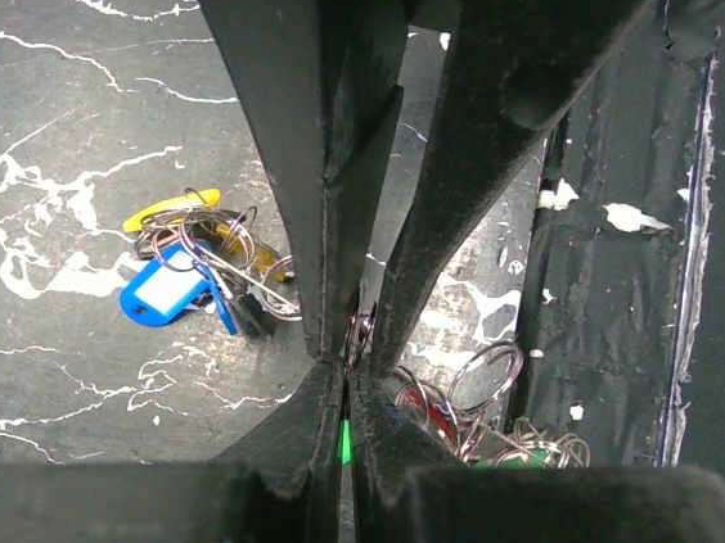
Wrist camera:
Of the two sideways gaps around the yellow tag at (x=206, y=197), is the gap to the left border the larger one? no
With the camera's rightward direction counted as positive, is the sideways correction the gripper needs to line up with the blue tag at (x=165, y=289) negative or positive? negative
